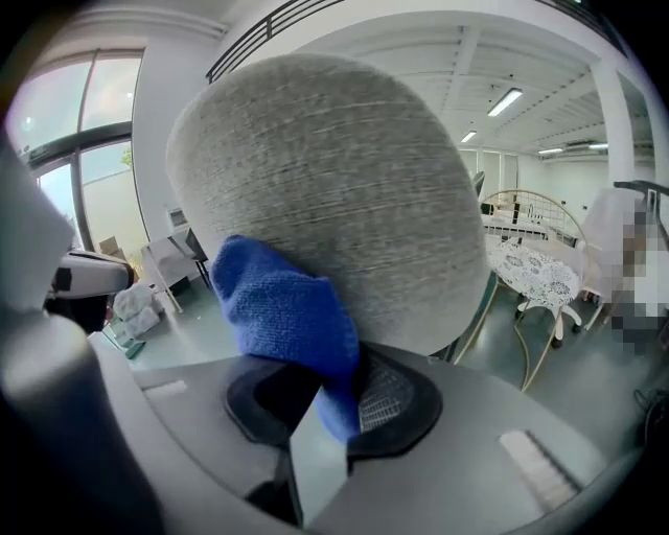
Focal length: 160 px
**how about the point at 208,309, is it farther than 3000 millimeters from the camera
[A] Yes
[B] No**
B

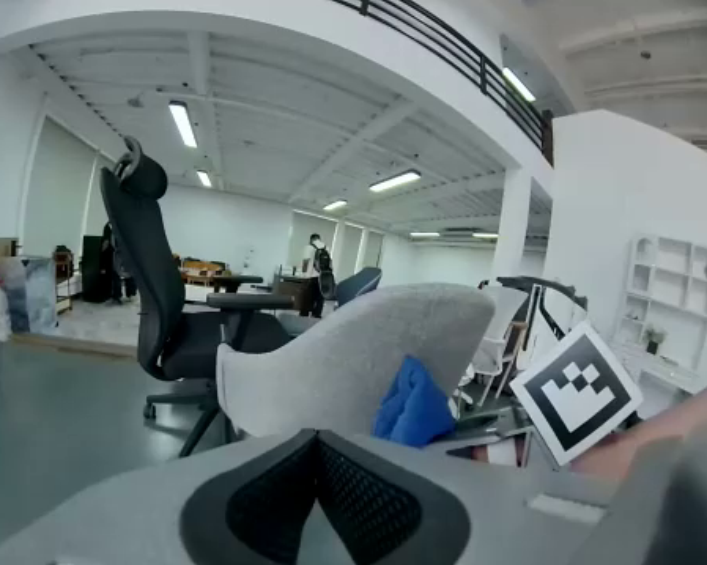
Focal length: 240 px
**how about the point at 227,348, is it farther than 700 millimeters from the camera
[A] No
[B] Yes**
A

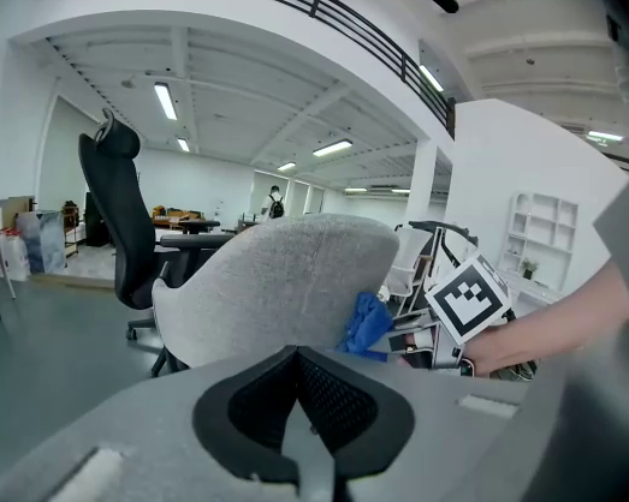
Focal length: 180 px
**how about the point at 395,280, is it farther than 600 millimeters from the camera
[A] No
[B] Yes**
B

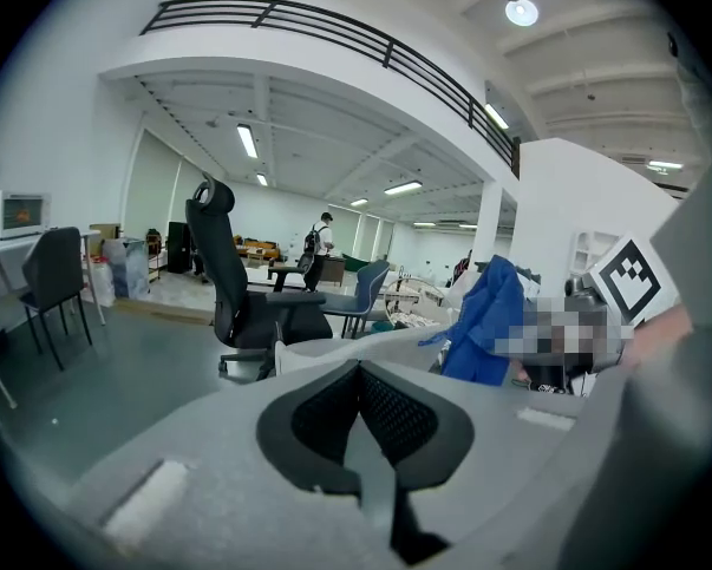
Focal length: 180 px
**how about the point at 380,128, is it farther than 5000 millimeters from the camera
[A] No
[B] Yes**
A

